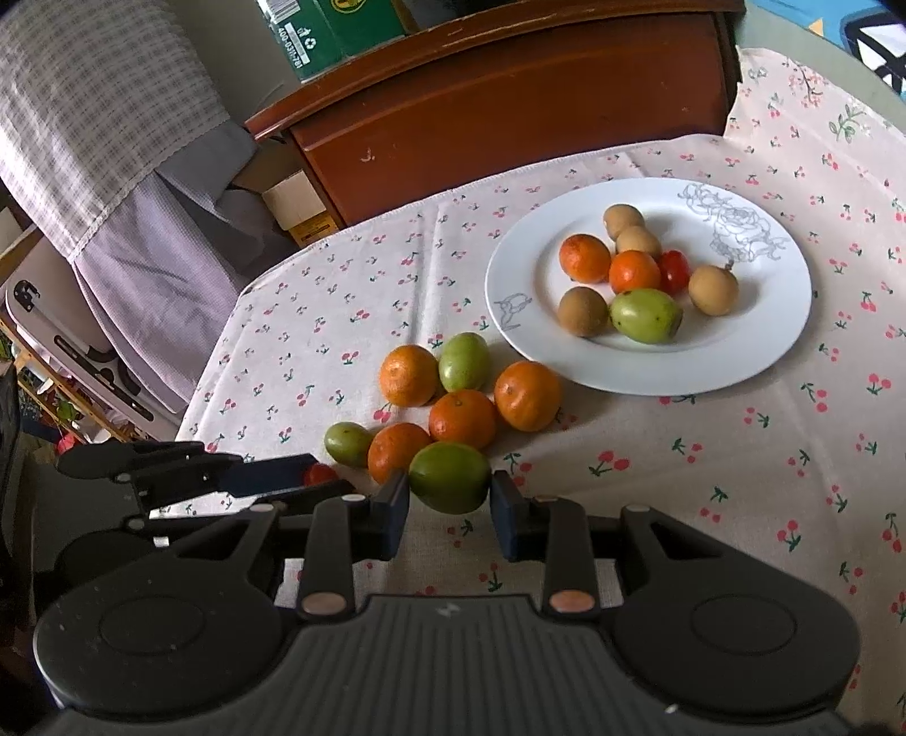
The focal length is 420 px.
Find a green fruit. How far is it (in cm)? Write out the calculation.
Pixel: (449, 477)
Edges: (442, 513), (455, 443)
Size in pixels = √((455 − 442)² + (513 − 443)²) = 71 px
Physical size ≈ 2.5 cm
Distance = focal length × physical size ÷ size in pixels = 420 × 2.5 ÷ 71 = 14.8 cm
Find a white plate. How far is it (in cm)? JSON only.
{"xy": [736, 339], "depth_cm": 17.5}
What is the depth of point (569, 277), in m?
0.25
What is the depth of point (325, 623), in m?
0.05
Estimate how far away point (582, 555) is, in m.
0.07
